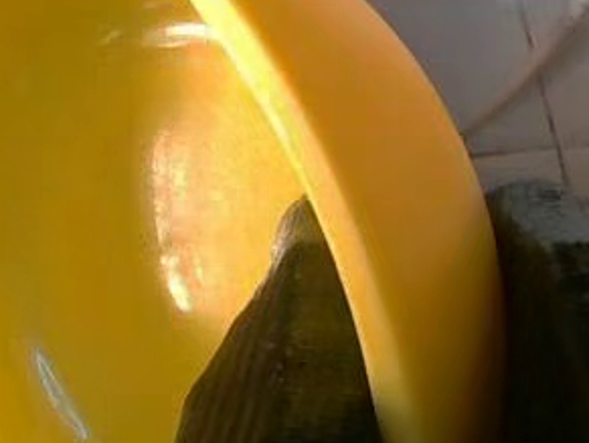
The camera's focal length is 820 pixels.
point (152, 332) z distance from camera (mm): 154
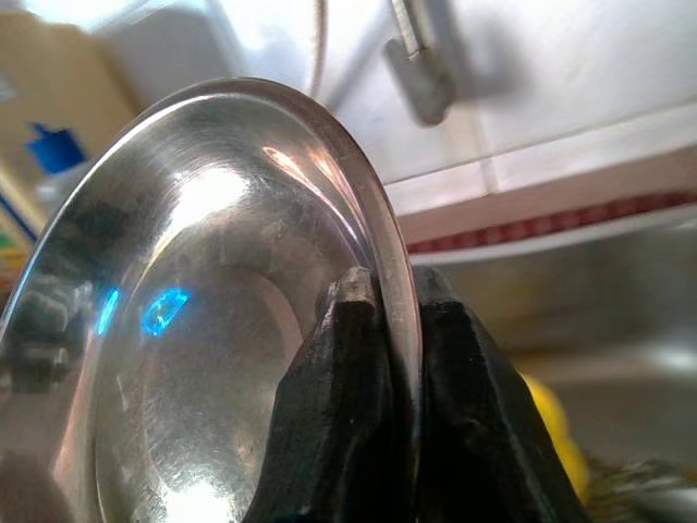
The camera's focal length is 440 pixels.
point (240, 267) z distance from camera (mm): 149
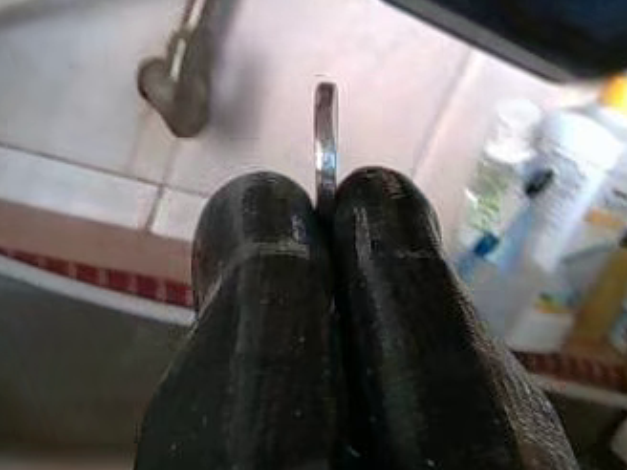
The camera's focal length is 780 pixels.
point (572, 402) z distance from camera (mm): 651
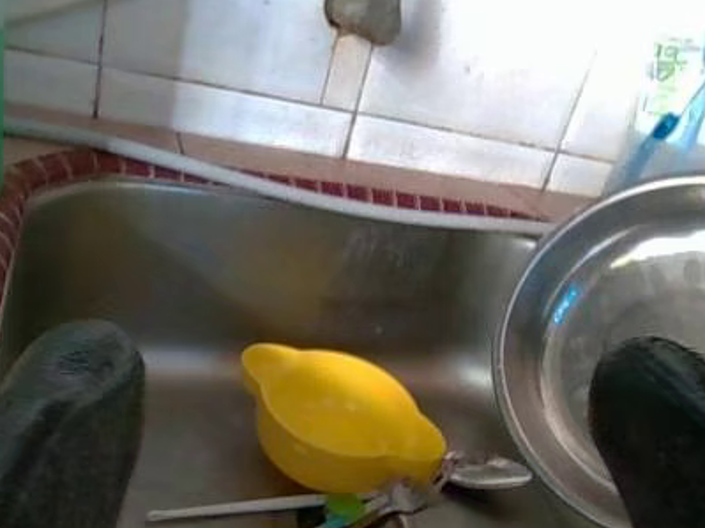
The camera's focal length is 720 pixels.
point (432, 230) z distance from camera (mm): 509
